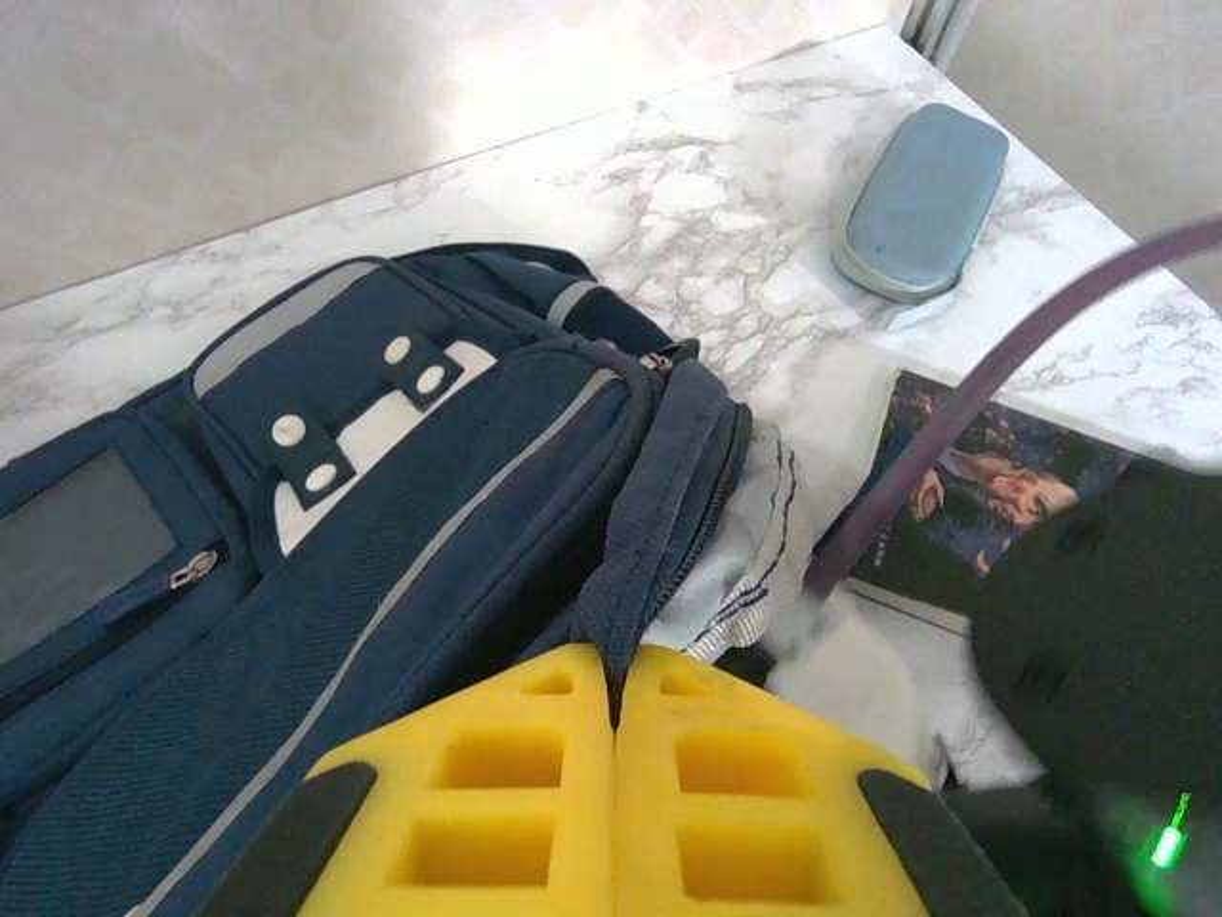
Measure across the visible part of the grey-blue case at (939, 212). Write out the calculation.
Actual size ≈ 8.2 cm
Edge pixels: (870, 178), (981, 233)
Size in pixels = sqrt((981 - 870)^2 + (233 - 178)^2) = 124 px
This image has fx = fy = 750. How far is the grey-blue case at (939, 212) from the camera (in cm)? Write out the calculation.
Depth = focal length * actual size / size in pixels = 750 * 8.2 / 124 = 49.6 cm
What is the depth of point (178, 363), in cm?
44.6
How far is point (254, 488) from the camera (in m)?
0.324
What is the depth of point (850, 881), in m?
0.052
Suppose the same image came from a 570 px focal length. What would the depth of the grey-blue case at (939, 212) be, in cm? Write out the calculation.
Depth = focal length * actual size / size in pixels = 570 * 8.2 / 124 = 37.7 cm
